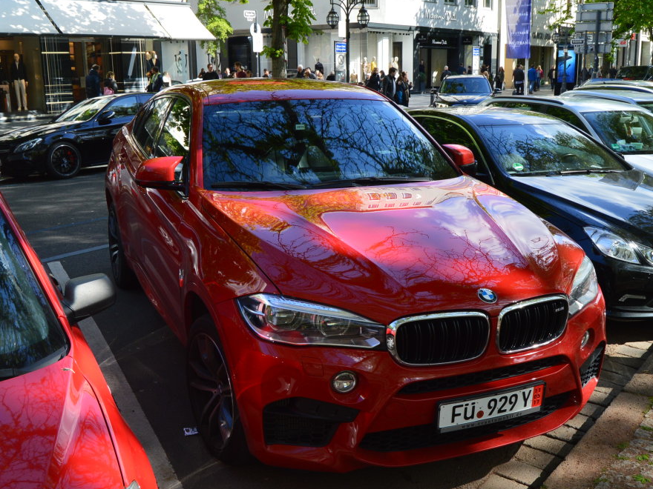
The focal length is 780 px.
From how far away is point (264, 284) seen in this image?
339cm

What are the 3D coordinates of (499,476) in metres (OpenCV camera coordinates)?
(0.85, 1.14, 3.81)

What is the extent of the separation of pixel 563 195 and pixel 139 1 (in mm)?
25257

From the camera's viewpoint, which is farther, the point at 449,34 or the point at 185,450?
the point at 449,34

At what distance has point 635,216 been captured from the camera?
18.5 ft

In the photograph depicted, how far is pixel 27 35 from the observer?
2551cm

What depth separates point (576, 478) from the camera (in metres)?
3.67

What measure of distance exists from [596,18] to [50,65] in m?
17.3

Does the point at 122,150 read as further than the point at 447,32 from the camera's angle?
No

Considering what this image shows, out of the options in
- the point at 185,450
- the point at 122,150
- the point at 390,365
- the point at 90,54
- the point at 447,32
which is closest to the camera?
the point at 390,365

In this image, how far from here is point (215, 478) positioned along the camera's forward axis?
381 cm

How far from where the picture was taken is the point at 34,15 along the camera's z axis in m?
24.3

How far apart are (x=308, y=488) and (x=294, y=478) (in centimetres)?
11

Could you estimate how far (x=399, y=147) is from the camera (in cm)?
491

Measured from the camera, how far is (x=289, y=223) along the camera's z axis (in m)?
3.80

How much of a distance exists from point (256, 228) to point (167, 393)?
1.55 meters

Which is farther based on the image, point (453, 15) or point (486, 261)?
point (453, 15)

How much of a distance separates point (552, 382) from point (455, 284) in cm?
69

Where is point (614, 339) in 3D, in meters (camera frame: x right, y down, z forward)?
(2.13, 0.71, 5.71)

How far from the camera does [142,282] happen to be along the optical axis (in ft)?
17.9

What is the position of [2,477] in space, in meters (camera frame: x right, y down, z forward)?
(-0.87, 0.63, 2.11)

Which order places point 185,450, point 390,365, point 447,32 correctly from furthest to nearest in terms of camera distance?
point 447,32 → point 185,450 → point 390,365

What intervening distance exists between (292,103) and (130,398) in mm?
2086
